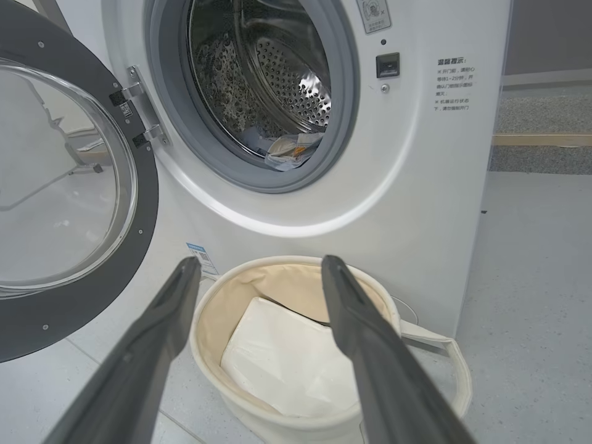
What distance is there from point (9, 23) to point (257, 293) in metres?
0.533

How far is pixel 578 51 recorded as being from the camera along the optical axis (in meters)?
0.925

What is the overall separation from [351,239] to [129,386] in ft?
1.384

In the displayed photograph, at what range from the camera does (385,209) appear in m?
0.405

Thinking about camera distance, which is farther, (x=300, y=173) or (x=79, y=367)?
(x=79, y=367)

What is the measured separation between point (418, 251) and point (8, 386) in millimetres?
1005

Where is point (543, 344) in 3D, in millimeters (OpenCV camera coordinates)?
(418, 208, 549)

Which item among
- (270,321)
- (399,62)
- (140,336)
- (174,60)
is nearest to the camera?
(140,336)

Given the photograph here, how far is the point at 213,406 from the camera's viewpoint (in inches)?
21.61

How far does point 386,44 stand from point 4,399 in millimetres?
1073

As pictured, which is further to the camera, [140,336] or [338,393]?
[338,393]

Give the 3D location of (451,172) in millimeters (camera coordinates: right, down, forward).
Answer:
(162, -52, 337)

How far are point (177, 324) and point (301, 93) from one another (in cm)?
71.0

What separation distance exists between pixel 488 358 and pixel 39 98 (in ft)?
2.603

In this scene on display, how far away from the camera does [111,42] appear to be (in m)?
0.444

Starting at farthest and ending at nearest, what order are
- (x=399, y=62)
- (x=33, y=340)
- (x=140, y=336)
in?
1. (x=33, y=340)
2. (x=399, y=62)
3. (x=140, y=336)

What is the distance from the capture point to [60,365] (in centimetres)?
69.9

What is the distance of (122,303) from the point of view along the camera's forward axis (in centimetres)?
84.8

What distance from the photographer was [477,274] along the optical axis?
2.217 feet

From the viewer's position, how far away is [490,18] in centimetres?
24.8

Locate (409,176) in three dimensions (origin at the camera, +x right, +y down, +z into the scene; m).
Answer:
(0.127, -0.051, 0.361)

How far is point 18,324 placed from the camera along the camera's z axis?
0.358m

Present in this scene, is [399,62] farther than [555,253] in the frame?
No
